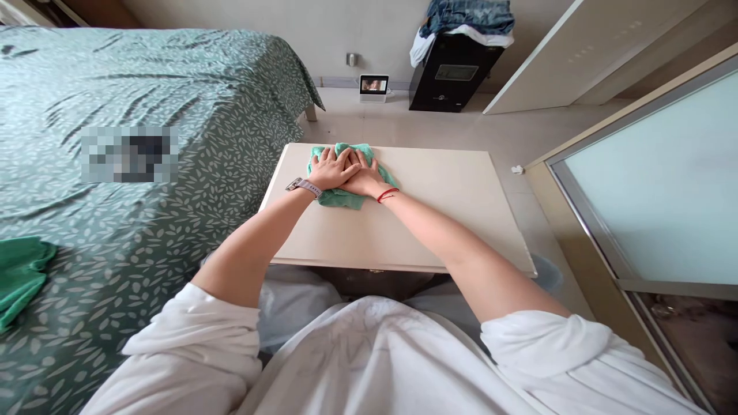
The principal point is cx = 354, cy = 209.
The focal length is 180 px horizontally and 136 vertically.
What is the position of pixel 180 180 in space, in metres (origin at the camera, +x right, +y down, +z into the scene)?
(-0.415, -0.092, 0.428)

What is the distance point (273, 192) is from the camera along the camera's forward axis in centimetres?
39.8

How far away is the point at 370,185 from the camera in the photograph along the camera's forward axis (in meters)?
0.367

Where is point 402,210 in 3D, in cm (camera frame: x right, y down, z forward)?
(8.3, 0.2, 30.6)

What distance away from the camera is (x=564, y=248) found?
42.27 inches

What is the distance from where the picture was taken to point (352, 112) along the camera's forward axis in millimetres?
1401

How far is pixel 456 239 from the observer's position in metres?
0.236

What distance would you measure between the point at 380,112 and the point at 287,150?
137.9 centimetres

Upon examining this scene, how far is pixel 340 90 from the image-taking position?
4.759ft

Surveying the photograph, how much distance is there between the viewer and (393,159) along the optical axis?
45.9 centimetres

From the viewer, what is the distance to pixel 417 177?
442mm

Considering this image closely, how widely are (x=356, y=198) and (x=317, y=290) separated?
1.001 ft

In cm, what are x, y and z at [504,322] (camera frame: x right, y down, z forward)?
(13.4, 13.3, 15.9)

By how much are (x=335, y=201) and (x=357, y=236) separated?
109 mm

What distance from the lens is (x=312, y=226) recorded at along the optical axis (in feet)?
1.195

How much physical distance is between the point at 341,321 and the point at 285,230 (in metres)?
0.196

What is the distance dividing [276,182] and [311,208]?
0.124m
